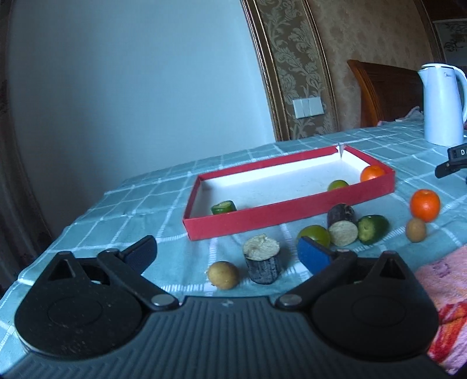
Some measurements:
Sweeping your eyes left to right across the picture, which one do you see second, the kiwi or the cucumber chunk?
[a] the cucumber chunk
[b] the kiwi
[a] the cucumber chunk
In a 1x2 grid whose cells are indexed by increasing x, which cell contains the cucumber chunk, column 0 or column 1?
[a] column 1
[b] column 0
[a] column 1
